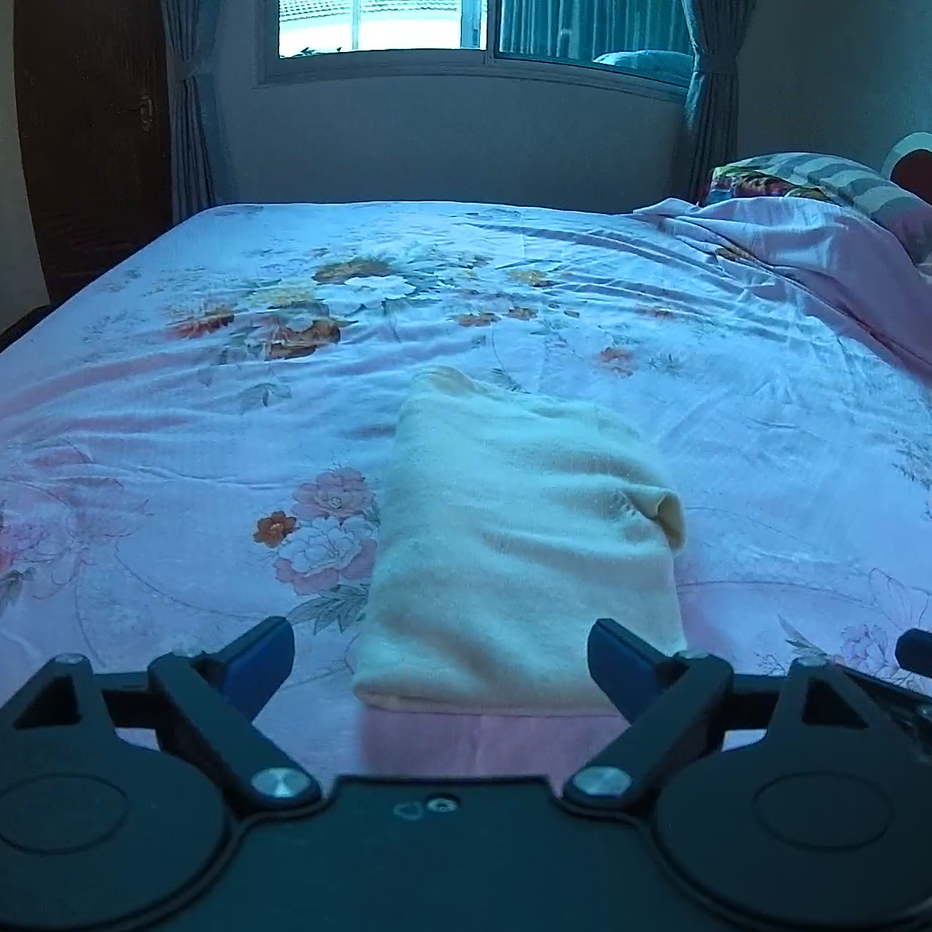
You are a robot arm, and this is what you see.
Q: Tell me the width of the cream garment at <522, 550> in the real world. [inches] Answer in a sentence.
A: To fit around the cream garment at <522, 550>, the fingers should spread 7.1 inches.
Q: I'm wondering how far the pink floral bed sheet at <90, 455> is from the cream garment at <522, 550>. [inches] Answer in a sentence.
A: The estimated distance from the pink floral bed sheet at <90, 455> to the cream garment at <522, 550> is 15.7 inches.
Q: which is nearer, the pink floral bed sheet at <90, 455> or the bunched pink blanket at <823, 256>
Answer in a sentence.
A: Depth-wise, of the pink floral bed sheet at <90, 455> and the bunched pink blanket at <823, 256>, the nearer is the pink floral bed sheet.
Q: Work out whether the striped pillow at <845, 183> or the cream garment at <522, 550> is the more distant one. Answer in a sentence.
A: Comparing the striped pillow at <845, 183> with the cream garment at <522, 550>, the object at greater depth is the striped pillow.
